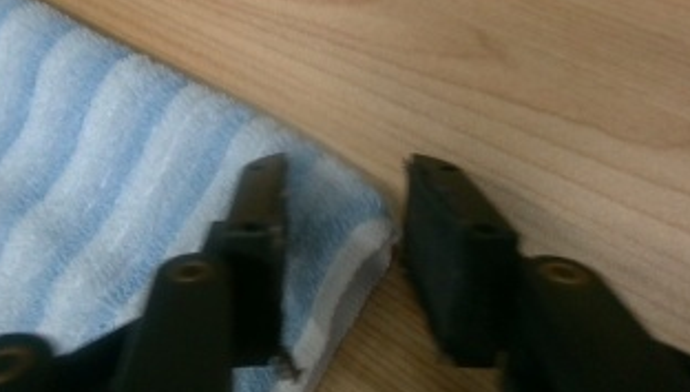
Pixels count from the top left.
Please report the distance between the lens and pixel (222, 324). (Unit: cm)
Around 6.1 cm
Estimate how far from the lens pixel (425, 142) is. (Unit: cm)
Around 12.0 cm
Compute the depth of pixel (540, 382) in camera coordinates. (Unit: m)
Around 0.067 m
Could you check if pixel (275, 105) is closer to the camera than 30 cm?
Yes
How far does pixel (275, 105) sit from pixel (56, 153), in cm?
Around 5.6 cm
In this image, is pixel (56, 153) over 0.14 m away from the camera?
No
